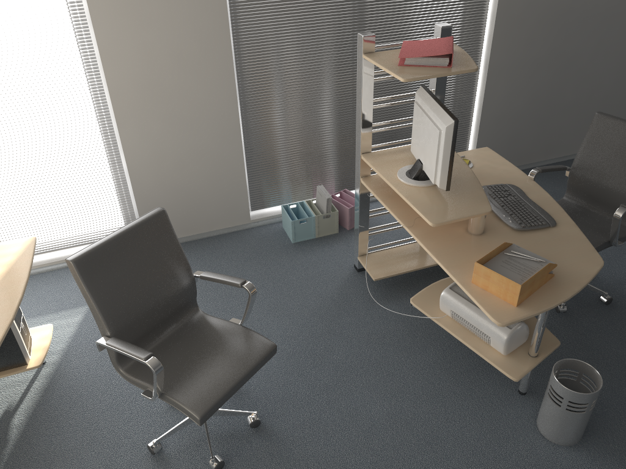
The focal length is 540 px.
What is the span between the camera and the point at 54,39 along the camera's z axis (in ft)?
10.5

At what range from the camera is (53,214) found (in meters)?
3.72

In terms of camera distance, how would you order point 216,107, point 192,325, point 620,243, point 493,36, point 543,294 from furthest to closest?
point 493,36 > point 216,107 > point 620,243 > point 192,325 > point 543,294

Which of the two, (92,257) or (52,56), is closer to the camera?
(92,257)

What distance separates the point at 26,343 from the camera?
114 inches

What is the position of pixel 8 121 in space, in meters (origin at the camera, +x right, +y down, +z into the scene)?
(-1.86, -0.69, 3.32)

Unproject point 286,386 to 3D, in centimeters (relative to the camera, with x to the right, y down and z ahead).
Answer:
(-14, 81, 290)

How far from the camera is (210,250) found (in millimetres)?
3975

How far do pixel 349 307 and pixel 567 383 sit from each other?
130 centimetres

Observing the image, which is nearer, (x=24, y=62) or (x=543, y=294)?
(x=543, y=294)

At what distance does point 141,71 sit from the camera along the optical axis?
337 centimetres

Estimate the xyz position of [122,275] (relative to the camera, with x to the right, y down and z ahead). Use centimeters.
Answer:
(-80, 17, 228)

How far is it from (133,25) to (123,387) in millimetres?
2091

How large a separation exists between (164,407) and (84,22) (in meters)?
2.25

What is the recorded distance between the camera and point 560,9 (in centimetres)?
419

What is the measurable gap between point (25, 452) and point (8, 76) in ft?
6.90

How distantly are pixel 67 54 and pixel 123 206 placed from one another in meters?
1.08

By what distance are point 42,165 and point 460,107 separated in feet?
10.3

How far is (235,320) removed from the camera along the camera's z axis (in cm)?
259

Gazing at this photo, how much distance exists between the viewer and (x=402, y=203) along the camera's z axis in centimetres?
303

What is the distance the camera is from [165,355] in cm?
243

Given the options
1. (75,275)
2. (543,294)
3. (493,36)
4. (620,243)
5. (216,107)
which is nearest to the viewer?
(75,275)

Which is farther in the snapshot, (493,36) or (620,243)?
(493,36)
